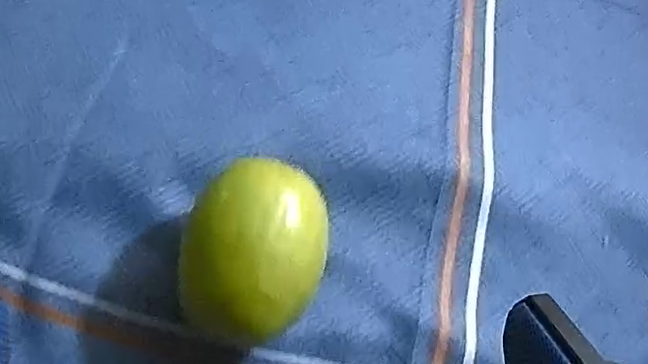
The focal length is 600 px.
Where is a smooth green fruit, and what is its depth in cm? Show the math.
Location: (255, 235)
Endpoints: (225, 340), (281, 162)
Span in the image = √((281 - 225)² + (340 - 162)²) = 187 px
Real span ≈ 4.9 cm
Distance = focal length × real span / span in the image = 600 × 4.9 / 187 = 15.7 cm
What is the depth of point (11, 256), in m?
0.17
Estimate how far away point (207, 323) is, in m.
0.14
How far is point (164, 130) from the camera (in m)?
0.19
